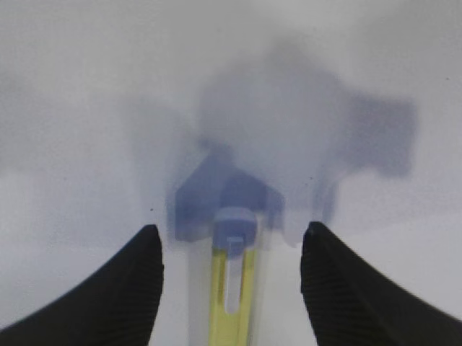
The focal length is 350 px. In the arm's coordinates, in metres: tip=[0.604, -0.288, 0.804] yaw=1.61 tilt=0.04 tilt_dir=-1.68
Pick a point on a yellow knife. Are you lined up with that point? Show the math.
Yellow knife: at (235, 295)
Going straight down, the gripper lands at: (228, 233)
Error right in the picture ≈ 0.002 m
Error up in the picture ≈ -0.022 m
Picture right, in the arm's axes = (cos(yaw), sin(yaw)) = (cos(1.61), sin(1.61)) = (-0.039, 0.999)
Picture up, in the arm's axes = (-sin(yaw), cos(yaw)) = (-0.999, -0.039)
Move = error right × picture right + error up × picture up = 0.002 × (-0.039, 0.999) + (-0.022) × (-0.999, -0.039) = (0.022, 0.003) m
Goal = tip + move = (0.604, -0.288) + (0.022, 0.003) = (0.626, -0.285) m
Distance to move = √(0.022² + 0.003²) = 0.022 m
Lined up (within 0.02 m)? 0.022 ≥ 0.02, so no
